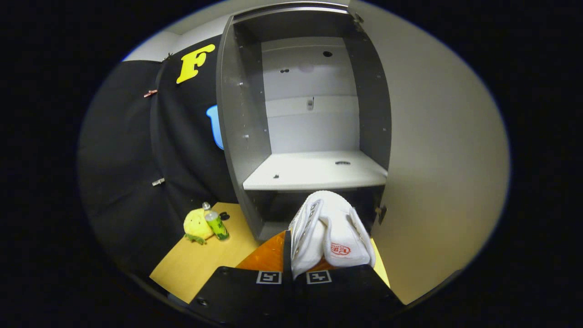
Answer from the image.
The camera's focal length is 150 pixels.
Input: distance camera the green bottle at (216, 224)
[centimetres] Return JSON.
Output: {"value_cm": 45.0}
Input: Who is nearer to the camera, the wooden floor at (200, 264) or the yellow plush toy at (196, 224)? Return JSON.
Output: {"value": "wooden floor"}
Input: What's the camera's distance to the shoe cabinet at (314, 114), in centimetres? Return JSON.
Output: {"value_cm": 50.3}
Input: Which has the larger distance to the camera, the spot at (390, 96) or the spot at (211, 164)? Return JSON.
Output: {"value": "spot at (211, 164)"}
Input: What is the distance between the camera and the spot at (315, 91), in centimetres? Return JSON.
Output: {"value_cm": 46.6}
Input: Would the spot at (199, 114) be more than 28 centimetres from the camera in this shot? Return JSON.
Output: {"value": true}
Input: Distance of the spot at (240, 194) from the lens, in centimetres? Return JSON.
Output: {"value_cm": 33.4}
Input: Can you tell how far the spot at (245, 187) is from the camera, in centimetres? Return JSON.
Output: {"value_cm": 34.4}
